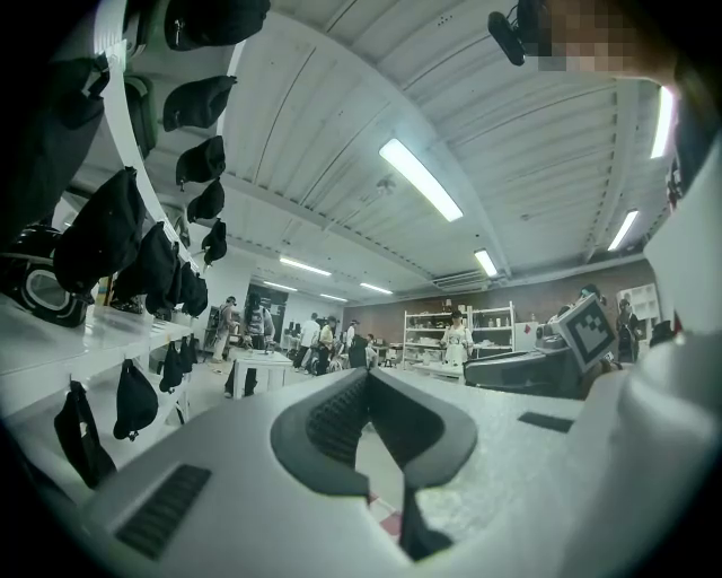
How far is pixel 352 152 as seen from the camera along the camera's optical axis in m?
1.466

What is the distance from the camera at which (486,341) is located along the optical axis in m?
3.329

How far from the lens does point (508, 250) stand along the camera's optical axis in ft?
8.729

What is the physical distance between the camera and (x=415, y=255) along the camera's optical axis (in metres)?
3.476

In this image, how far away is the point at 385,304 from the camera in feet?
17.035

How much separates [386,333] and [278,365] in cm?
367.1

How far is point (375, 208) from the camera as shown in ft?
7.430

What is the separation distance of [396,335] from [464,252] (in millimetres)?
2936

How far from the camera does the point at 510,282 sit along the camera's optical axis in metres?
3.360

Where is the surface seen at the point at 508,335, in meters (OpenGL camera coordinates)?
(3.296, -1.136, -3.087)

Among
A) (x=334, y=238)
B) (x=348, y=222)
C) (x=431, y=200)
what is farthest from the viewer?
(x=334, y=238)

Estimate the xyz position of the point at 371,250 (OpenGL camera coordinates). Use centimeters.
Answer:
(16.4, 66.6, -310.3)

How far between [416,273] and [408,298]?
3.950 feet

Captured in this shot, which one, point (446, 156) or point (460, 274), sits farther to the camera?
point (460, 274)

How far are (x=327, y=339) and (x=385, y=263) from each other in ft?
6.984

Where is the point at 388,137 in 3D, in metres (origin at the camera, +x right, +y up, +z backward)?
(0.237, 1.369, -1.260)

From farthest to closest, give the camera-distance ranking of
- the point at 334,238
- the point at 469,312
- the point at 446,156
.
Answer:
the point at 469,312
the point at 334,238
the point at 446,156

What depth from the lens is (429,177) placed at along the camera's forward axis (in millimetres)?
1296

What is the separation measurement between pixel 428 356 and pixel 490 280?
2471mm

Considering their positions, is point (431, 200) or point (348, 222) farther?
point (348, 222)

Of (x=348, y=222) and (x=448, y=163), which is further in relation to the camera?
(x=348, y=222)

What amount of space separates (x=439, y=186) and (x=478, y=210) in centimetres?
77.5

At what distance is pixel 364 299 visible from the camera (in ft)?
16.898
